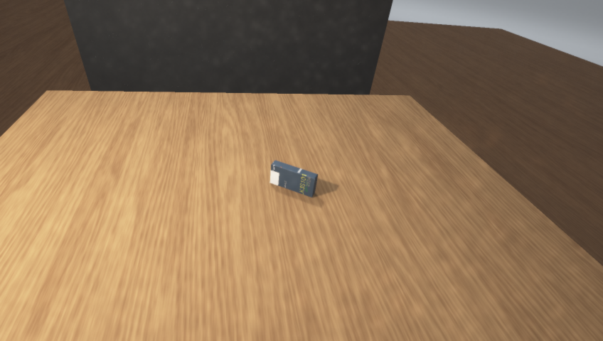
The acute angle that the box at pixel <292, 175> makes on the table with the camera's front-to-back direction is 72 degrees.
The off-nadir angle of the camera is 54 degrees.
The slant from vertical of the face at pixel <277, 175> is 0 degrees.
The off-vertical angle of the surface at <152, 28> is 0 degrees.
